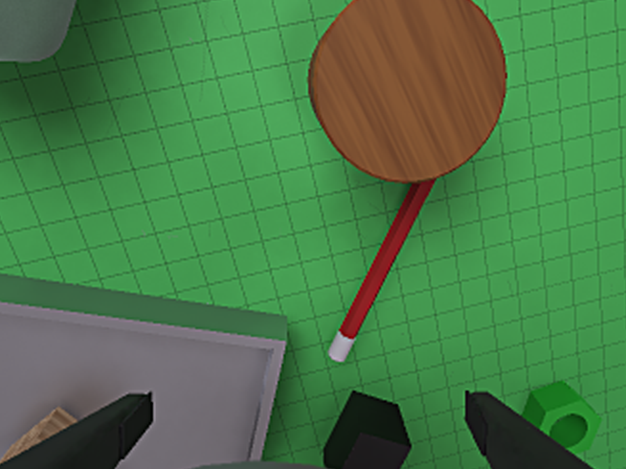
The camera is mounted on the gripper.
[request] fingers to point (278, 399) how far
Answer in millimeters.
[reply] 105 mm
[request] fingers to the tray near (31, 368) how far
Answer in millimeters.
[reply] 149 mm
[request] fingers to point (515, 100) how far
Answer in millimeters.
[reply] 152 mm
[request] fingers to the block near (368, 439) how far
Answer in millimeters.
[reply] 86 mm
